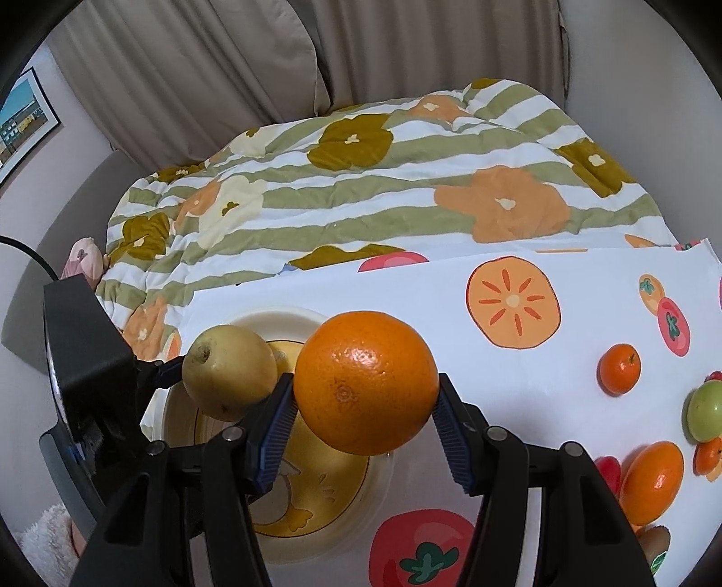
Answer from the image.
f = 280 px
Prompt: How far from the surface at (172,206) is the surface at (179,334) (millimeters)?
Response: 818 mm

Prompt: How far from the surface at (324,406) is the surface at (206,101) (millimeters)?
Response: 1301 mm

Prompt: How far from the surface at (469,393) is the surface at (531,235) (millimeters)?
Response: 388 mm

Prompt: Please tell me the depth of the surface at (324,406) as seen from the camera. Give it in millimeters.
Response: 95 mm

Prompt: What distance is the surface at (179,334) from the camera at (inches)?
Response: 10.7 in

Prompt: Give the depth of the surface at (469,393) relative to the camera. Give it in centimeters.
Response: 17.5 cm

